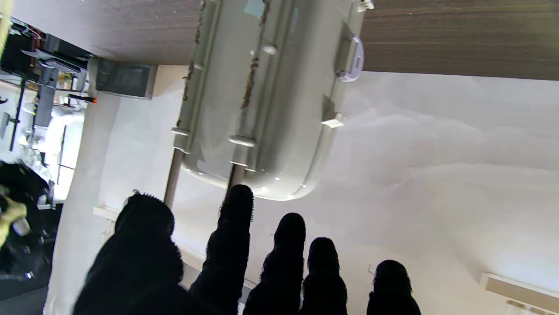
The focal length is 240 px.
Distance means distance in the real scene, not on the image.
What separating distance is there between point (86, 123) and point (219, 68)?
972mm

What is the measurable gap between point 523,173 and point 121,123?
1.121 m

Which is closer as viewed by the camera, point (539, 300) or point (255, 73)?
point (255, 73)

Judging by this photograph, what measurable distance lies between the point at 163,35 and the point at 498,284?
85.5 centimetres

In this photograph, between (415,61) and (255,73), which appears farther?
(415,61)

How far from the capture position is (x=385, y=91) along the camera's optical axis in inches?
19.14

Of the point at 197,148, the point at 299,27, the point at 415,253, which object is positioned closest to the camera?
the point at 299,27

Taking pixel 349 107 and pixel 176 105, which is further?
pixel 176 105

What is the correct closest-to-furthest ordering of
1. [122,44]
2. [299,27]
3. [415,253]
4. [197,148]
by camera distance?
[299,27] < [197,148] < [415,253] < [122,44]

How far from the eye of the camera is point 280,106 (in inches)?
7.67

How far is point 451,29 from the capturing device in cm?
33.9

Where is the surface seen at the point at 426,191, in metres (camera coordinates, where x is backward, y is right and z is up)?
(-0.436, 0.285, -0.040)

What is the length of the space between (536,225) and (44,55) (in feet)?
7.155

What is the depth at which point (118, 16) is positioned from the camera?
553 millimetres

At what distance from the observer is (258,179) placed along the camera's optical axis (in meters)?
0.204

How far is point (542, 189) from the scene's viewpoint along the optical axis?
36.9 cm

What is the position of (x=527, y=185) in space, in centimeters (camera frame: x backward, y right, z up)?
(-37.8, 41.5, -2.5)

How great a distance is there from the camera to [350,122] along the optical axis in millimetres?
511

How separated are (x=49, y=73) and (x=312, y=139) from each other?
9.169 ft

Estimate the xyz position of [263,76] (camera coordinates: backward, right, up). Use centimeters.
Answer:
(-19.6, -0.7, 7.7)

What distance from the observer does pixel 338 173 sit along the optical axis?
0.506 metres

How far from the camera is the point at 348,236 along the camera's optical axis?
0.477 meters

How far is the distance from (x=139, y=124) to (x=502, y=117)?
98.4 centimetres
